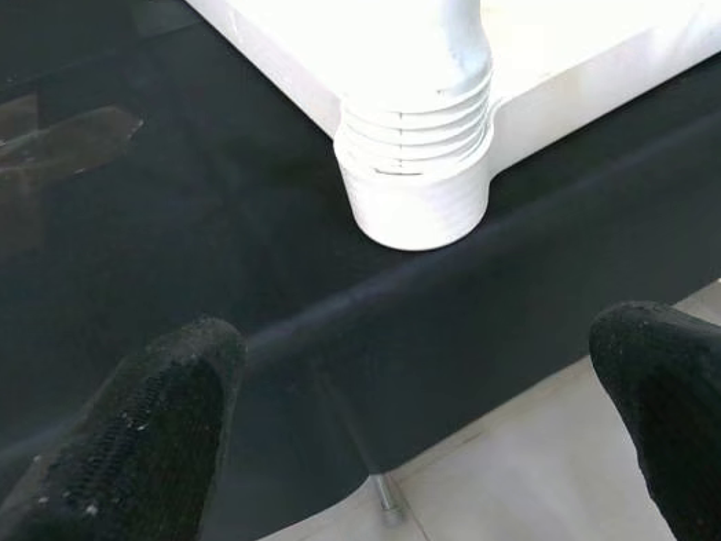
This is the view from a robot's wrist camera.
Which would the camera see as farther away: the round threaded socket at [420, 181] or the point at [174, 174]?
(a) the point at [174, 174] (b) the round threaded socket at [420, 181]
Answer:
a
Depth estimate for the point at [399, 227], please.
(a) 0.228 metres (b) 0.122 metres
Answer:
a
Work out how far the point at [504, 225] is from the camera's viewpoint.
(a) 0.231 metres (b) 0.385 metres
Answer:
a
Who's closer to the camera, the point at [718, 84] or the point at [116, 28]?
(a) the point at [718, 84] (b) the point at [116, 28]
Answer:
a
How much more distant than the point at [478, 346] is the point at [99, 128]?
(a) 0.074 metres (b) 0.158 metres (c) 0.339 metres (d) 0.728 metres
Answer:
a
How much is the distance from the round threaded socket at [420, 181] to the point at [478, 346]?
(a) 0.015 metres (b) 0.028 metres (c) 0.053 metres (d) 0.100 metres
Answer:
d
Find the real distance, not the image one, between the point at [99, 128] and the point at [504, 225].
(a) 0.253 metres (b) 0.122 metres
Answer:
a
